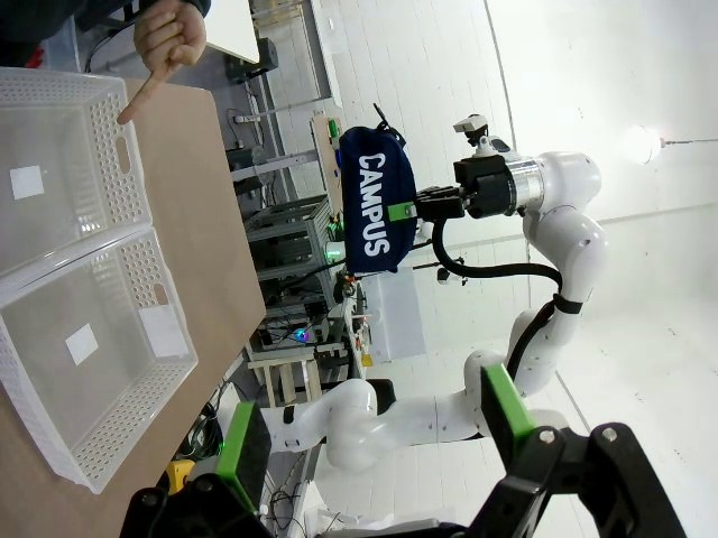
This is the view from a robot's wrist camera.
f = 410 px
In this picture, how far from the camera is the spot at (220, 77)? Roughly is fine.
Approximately 2.9 m.
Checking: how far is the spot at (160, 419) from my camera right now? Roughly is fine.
Approximately 0.6 m.
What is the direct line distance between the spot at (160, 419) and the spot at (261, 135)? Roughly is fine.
Approximately 3.4 m.
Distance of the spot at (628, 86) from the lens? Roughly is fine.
Approximately 2.9 m.
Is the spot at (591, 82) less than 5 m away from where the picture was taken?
Yep.
